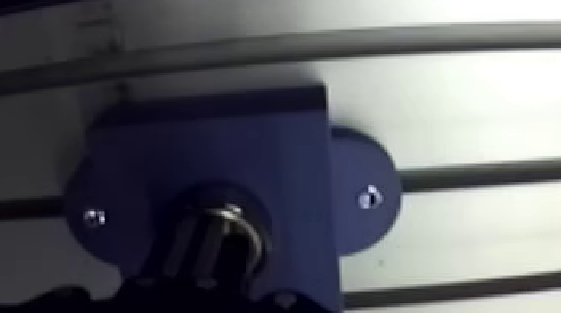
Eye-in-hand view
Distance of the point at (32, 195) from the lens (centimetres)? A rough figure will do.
22 cm
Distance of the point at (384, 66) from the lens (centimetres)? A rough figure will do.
19 cm
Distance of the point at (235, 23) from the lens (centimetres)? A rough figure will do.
19 cm
